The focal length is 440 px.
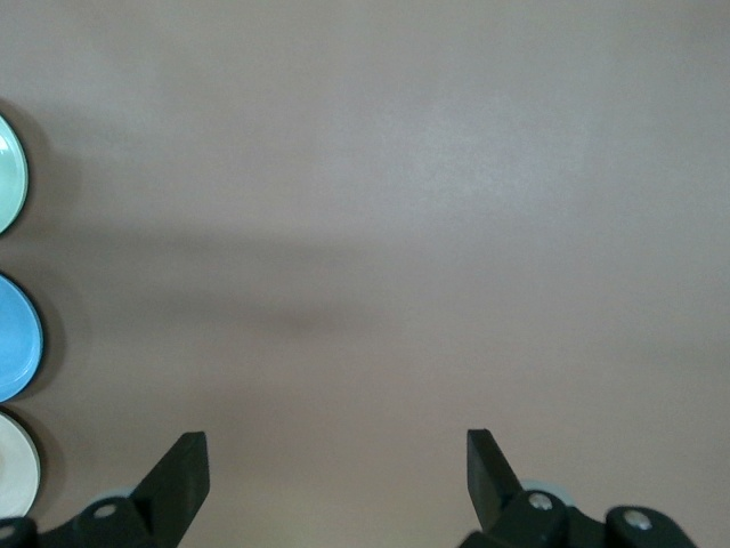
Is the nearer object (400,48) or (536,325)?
(400,48)

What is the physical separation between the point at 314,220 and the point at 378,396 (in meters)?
0.25

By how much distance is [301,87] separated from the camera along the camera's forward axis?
536mm

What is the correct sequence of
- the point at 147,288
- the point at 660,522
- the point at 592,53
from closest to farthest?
the point at 660,522
the point at 592,53
the point at 147,288

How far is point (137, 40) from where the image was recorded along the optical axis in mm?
532

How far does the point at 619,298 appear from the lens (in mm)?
568

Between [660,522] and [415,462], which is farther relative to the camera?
[415,462]

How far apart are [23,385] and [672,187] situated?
877 millimetres

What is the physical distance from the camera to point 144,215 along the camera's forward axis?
56.7 centimetres

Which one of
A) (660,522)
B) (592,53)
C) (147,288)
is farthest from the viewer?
(147,288)

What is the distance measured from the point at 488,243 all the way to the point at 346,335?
0.719 ft

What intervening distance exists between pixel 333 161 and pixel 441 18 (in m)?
0.21

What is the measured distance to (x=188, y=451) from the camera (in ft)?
0.44

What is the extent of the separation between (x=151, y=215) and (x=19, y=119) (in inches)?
7.83

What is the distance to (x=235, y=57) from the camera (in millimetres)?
532

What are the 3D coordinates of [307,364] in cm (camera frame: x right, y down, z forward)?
(-8.1, 11.9, 59.3)

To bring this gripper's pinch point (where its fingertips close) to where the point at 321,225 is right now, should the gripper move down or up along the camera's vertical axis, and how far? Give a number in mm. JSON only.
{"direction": "up", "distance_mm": 124}

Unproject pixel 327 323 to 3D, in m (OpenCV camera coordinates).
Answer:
(-0.053, 0.063, 0.584)

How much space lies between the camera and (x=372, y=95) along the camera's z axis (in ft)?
1.76

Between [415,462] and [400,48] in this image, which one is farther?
[415,462]

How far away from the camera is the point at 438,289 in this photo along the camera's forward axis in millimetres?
572

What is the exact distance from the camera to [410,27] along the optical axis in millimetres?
521

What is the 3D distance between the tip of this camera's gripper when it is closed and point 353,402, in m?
0.45

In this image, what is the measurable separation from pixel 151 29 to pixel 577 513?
636 millimetres

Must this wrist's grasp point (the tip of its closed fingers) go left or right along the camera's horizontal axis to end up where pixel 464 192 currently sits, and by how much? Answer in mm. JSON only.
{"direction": "right", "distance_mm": 132}

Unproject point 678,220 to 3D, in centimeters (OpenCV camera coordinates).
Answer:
(39.0, -6.9, 55.0)

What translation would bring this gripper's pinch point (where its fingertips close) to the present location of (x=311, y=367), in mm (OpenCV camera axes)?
(-64, 63, 430)
